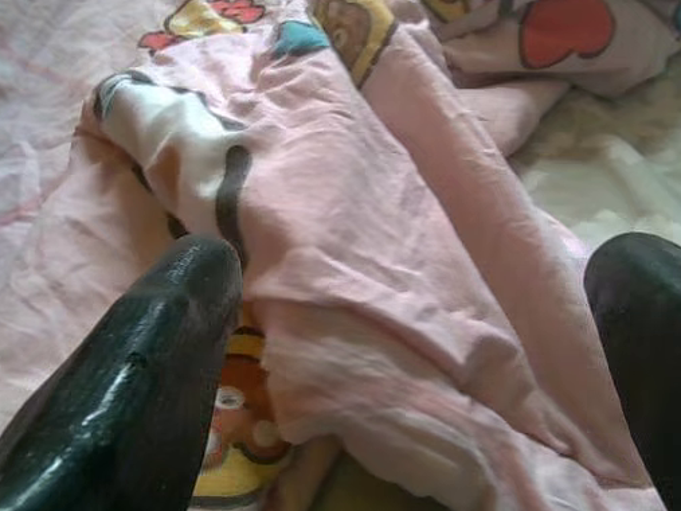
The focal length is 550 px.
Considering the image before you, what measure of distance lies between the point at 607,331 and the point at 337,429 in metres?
0.11

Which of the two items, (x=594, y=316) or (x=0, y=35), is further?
(x=0, y=35)

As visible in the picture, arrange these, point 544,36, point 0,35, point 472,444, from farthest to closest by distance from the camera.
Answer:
1. point 0,35
2. point 544,36
3. point 472,444

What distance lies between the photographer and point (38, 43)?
1.333 ft

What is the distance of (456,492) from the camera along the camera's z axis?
7.54 inches

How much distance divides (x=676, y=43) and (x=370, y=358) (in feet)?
1.28

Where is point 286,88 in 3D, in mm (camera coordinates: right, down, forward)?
(-24, -75, 247)

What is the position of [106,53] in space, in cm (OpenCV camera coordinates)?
(-17.6, -15.3, 41.8)

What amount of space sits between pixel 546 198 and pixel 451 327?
165 millimetres

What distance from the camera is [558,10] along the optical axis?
35.1cm

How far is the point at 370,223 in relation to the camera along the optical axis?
21.4 centimetres

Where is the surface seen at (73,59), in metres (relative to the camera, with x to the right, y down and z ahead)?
(-0.196, -0.144, 0.409)

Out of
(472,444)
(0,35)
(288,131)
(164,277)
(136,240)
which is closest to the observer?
(164,277)

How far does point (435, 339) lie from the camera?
19.6 centimetres

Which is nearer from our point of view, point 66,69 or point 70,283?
point 70,283

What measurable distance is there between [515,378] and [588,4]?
272 mm

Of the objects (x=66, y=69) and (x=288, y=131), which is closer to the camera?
(x=288, y=131)

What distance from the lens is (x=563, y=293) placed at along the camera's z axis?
22.3 cm

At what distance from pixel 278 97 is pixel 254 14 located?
256 millimetres

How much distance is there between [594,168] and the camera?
0.35 metres

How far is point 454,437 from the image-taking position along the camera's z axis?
188 mm

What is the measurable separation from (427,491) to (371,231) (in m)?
0.10

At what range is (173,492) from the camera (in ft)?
0.24
